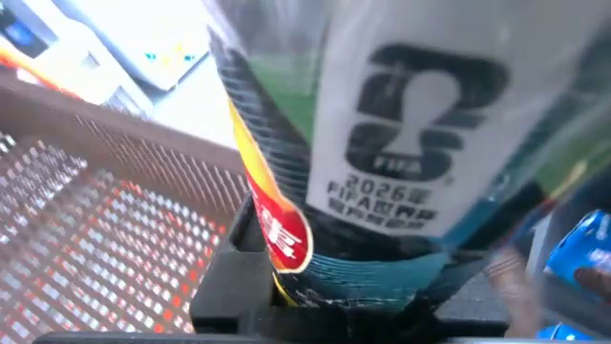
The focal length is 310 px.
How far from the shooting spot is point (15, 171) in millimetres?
357

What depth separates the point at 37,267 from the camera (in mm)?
291

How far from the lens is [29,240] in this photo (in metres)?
0.307

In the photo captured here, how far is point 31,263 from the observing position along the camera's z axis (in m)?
0.293

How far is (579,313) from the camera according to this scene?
0.377m

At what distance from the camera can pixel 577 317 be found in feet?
1.241

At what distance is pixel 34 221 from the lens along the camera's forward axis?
318 mm

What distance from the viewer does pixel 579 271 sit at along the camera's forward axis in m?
0.377

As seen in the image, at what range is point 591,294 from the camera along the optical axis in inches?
14.48
